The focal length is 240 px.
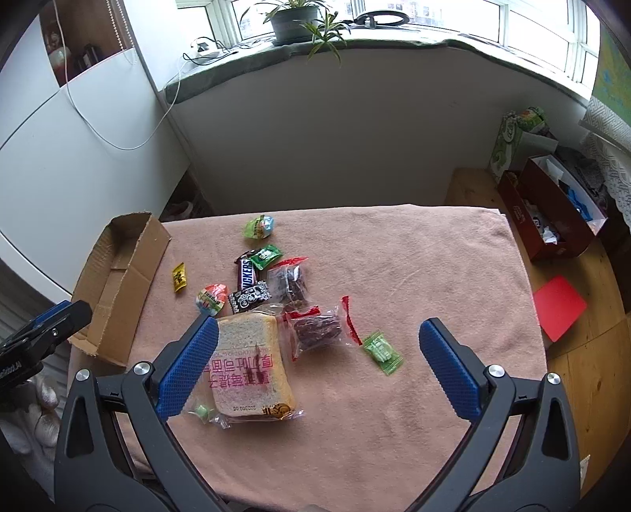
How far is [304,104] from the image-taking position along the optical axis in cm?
60.1

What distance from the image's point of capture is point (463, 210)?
320 mm

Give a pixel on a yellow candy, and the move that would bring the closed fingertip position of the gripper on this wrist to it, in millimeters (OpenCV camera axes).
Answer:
[180,277], offset (-203, 6, 189)

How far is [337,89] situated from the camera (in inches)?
21.80

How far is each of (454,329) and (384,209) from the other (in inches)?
7.69

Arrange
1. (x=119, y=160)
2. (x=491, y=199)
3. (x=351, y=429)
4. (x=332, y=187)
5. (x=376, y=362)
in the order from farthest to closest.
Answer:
(x=332, y=187) → (x=491, y=199) → (x=119, y=160) → (x=376, y=362) → (x=351, y=429)

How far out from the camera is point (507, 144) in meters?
0.544

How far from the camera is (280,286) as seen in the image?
10.78 inches

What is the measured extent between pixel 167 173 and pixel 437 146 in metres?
0.891

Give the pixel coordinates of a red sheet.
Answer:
(557,307)

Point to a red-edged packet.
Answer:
(319,333)

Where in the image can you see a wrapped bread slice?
(248, 362)

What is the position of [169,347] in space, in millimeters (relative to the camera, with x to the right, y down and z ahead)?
(-58, 39, 78)

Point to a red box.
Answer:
(552, 220)

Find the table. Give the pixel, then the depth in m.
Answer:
(414, 268), 0.284 m

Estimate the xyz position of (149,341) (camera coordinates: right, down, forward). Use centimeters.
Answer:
(-24.4, 13.5, 27.4)

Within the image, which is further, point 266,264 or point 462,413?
point 266,264

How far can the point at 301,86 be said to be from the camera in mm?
551

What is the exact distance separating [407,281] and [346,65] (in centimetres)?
55.8

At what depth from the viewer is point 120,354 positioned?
0.241 m

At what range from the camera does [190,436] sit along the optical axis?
19.4 centimetres

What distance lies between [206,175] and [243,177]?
0.151 metres
